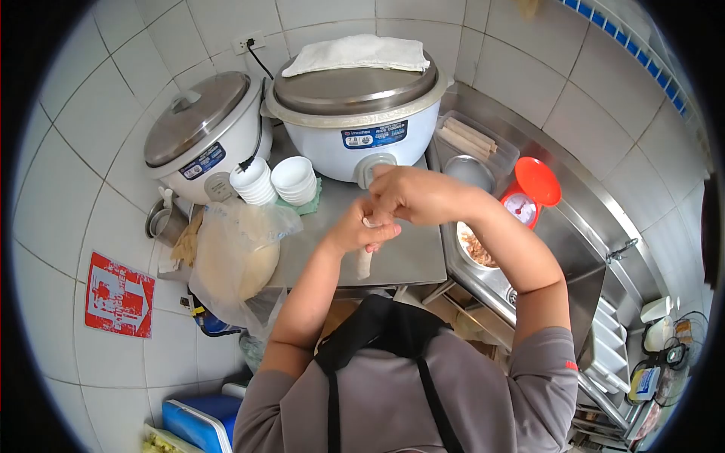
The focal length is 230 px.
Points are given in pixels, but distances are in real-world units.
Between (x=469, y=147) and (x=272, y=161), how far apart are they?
710 millimetres

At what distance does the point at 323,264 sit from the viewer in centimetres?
32.6

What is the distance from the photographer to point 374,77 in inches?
15.74

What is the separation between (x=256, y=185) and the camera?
54.4cm

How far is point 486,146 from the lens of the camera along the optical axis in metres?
0.708

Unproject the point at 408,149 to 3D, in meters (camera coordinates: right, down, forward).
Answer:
(0.101, -0.201, 0.535)

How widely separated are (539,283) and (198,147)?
2.387 feet

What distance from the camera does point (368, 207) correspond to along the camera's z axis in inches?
11.65

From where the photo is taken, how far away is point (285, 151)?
830mm

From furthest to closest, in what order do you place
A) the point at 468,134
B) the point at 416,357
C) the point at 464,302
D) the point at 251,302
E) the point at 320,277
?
the point at 464,302, the point at 468,134, the point at 251,302, the point at 320,277, the point at 416,357

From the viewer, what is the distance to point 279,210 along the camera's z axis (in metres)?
0.499

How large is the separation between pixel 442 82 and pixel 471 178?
0.315 meters

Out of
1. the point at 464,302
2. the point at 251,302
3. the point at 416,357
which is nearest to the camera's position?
the point at 416,357

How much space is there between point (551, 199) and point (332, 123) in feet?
1.968

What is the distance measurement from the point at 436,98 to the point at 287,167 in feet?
1.281

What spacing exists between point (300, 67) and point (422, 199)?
1.371 feet

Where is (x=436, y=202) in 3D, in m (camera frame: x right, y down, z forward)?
(0.070, -0.030, 0.223)

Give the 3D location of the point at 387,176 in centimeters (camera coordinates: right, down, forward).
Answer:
(2.3, -6.1, 24.9)

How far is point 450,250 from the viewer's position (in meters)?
0.559

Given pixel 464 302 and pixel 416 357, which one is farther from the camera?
pixel 464 302

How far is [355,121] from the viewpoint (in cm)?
38.7

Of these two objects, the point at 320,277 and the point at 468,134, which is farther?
the point at 468,134
